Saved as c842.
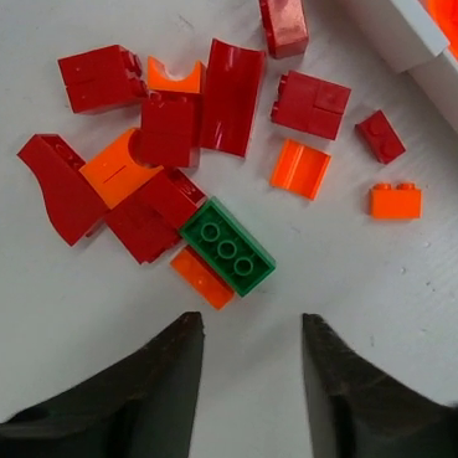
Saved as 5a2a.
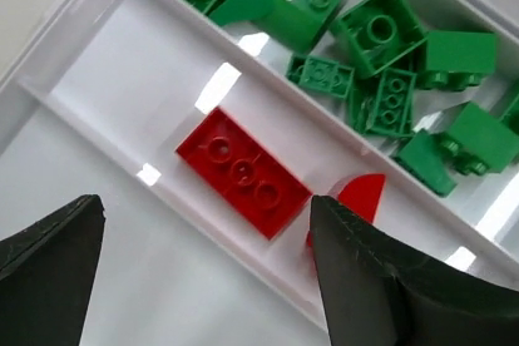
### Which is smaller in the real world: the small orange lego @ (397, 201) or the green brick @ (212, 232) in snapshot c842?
small orange lego

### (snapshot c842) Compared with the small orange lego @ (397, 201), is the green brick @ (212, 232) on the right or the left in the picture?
left

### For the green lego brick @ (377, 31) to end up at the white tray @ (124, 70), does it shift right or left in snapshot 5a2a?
left

